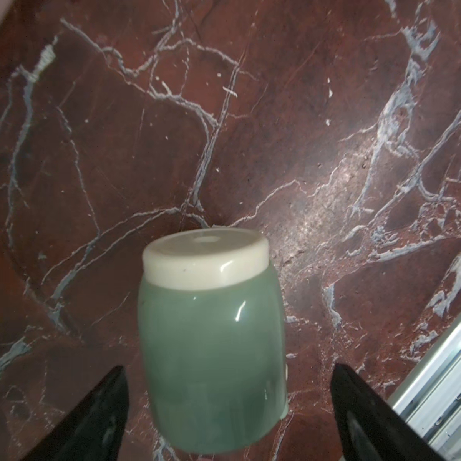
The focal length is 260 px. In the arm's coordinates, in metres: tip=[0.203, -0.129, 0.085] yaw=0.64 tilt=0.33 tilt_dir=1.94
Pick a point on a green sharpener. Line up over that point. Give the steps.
Green sharpener: pixel (209, 339)
Going straight down, the gripper lands at: (230, 374)
Gap right in the image: about -0.007 m
Gap up in the image: about 0.020 m
Image right, in the arm's axes = (cos(yaw), sin(yaw)) = (cos(0.64), sin(0.64)) = (0.802, 0.597)
Image up, in the arm's axes = (-sin(yaw), cos(yaw)) = (-0.597, 0.802)
Move = gap right * image right + gap up * image up = -0.007 * (0.802, 0.597) + 0.020 * (-0.597, 0.802) = (-0.018, 0.012) m
Target = tip + move = (0.203, -0.129) + (-0.018, 0.012) = (0.185, -0.117) m
Distance to move = sqrt((-0.018)^2 + 0.012^2) = 0.022 m
Lined up already (within 0.02 m)? 0.022 >= 0.02, so no
